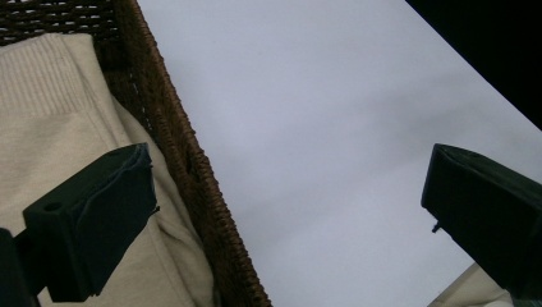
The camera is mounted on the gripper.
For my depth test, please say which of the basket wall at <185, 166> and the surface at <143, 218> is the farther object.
The basket wall at <185, 166>

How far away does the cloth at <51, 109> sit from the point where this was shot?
205 mm

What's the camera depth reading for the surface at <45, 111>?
202 mm

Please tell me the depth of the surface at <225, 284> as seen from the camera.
169 mm

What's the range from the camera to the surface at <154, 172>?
236 mm

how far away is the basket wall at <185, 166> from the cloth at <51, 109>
128 mm

